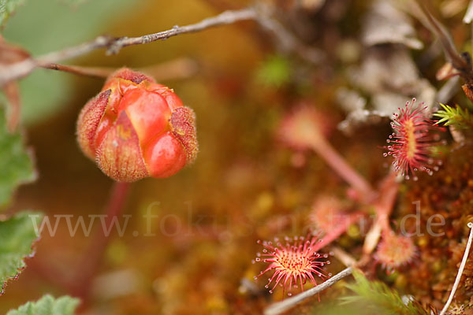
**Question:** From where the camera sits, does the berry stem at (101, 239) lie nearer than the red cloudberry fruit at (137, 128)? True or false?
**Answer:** False.

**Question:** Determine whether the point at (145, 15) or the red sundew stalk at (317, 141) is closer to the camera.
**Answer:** The red sundew stalk at (317, 141).

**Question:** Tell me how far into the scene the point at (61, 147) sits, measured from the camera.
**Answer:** 4.5 in.

